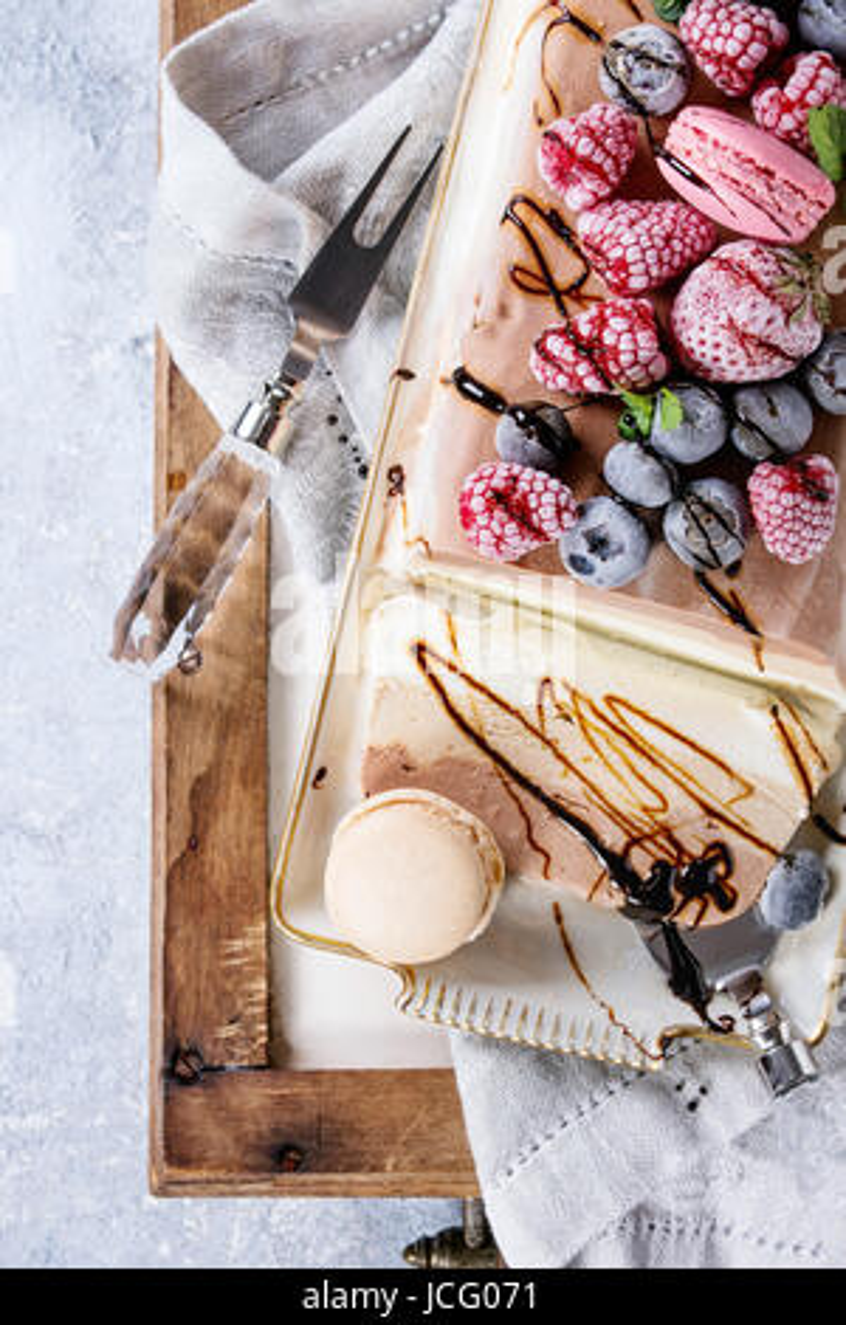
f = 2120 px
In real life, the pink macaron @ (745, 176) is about 3.9 cm long.
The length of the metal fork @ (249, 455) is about 15.1 cm.
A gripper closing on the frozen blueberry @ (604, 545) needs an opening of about 2.0 cm.
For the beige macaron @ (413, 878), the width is 4.2 cm.
